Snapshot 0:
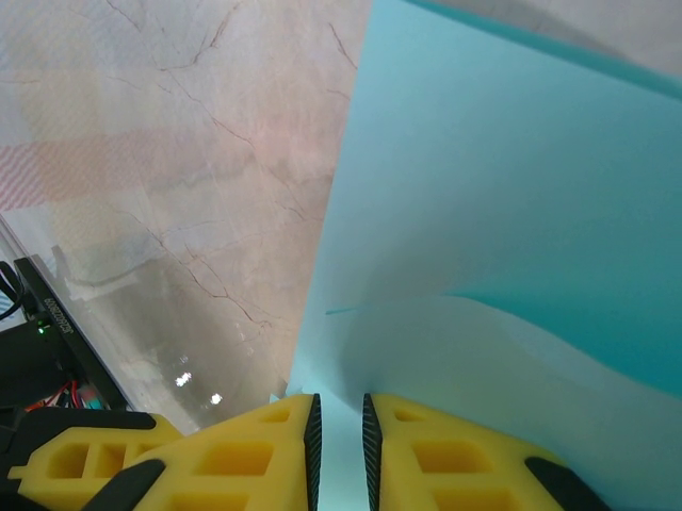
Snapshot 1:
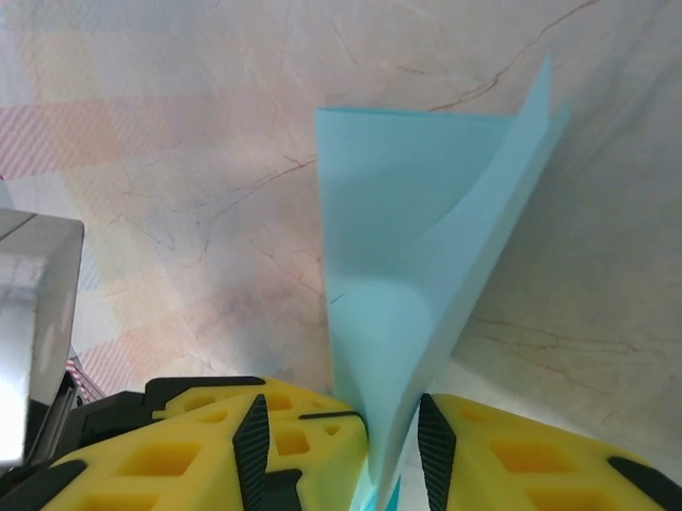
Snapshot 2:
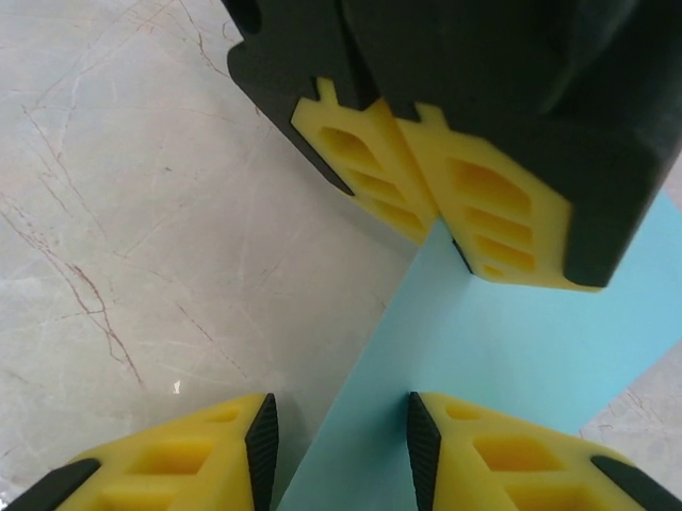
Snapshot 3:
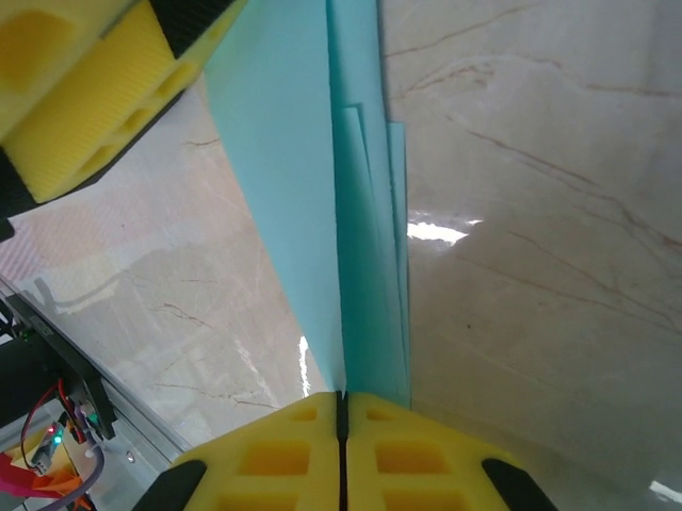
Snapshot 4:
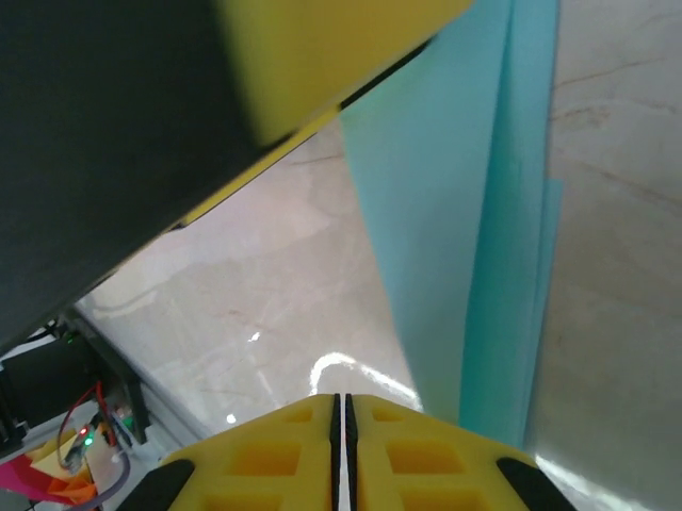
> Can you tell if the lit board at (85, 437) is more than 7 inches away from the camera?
yep
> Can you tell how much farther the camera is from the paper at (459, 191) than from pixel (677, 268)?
around 0.8 inches
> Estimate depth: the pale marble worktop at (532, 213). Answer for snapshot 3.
around 2.3 inches
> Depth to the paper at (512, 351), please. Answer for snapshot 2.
around 4.6 inches
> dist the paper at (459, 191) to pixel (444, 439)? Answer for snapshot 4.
around 1.8 inches
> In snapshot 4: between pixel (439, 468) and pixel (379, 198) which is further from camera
pixel (379, 198)
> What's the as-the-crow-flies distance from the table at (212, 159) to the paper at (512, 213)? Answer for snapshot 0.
around 3.0 inches
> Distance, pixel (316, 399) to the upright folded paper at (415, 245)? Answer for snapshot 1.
around 2.8 inches
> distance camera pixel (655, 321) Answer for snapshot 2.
around 5.6 inches
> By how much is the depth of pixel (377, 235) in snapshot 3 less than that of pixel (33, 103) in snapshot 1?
8.6 inches
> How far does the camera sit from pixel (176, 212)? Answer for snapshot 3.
around 5.0 inches
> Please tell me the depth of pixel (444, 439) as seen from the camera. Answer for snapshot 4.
around 2.7 inches
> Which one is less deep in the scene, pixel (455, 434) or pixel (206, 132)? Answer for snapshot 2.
pixel (455, 434)
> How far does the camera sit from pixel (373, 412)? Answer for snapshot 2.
around 3.5 inches
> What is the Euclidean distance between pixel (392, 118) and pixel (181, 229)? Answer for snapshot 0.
around 3.5 inches
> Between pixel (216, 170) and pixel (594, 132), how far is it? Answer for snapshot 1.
around 4.8 inches
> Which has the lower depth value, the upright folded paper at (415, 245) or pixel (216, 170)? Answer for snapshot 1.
the upright folded paper at (415, 245)
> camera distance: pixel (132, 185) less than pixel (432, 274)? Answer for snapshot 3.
nope
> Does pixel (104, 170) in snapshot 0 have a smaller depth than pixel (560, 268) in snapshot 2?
nope
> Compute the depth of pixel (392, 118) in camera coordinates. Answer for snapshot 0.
around 2.6 inches
